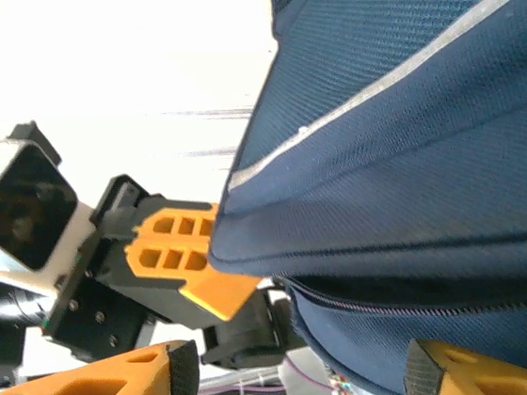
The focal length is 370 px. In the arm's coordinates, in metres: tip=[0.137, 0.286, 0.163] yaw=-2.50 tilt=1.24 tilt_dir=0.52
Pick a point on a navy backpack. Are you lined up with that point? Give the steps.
Navy backpack: pixel (415, 183)
Going straight down, the gripper lands at: (406, 339)
Error right in the image: about 0.009 m
Error up in the image: about 0.047 m
Image right, in the arm's axes = (cos(yaw), sin(yaw)) = (cos(-2.50), sin(-2.50)) = (-0.801, -0.598)
Image up, in the arm's axes = (-sin(yaw), cos(yaw)) = (0.598, -0.801)
Move = error right * image right + error up * image up = 0.009 * (-0.801, -0.598) + 0.047 * (0.598, -0.801) = (0.021, -0.043) m
New position = tip + move = (0.137, 0.286) + (0.021, -0.043) = (0.158, 0.243) m
Distance to move = sqrt(0.021^2 + (-0.043)^2) = 0.048 m
Lined up (within 0.02 m)? 0.048 >= 0.02, so no
